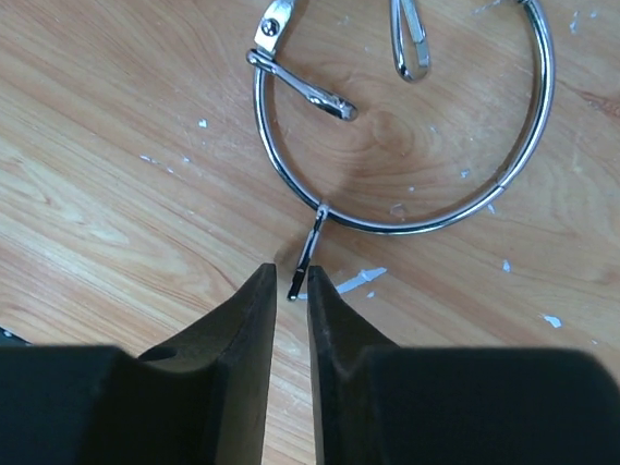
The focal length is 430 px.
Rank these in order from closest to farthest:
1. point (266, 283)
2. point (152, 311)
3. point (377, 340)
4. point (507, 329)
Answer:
point (377, 340) → point (266, 283) → point (507, 329) → point (152, 311)

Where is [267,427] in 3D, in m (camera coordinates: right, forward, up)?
(-0.019, 0.192, -0.087)

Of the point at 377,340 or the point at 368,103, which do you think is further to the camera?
the point at 368,103

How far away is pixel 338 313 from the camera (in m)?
0.100

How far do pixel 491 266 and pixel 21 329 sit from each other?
206 millimetres

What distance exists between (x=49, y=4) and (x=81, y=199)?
6.7 centimetres

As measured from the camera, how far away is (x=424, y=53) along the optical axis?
0.381 ft

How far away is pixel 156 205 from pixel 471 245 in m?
0.111

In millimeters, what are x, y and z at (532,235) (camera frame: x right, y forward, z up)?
(70, 132, -1)

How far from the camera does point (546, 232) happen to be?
0.429 ft

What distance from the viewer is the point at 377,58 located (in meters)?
0.119

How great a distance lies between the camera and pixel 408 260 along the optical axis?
5.67 inches

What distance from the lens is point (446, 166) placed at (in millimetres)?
128

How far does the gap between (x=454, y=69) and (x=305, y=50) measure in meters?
0.043

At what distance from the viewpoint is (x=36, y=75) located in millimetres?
142

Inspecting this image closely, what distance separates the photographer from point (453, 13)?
111mm

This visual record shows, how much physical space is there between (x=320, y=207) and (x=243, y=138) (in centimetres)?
3.4

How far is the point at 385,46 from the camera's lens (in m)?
0.118

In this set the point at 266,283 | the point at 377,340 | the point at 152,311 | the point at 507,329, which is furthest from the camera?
the point at 152,311

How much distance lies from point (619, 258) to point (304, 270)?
0.100 metres

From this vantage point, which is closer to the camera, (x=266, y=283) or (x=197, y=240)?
(x=266, y=283)

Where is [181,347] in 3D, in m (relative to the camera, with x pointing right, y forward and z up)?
(-0.023, 0.078, -0.021)
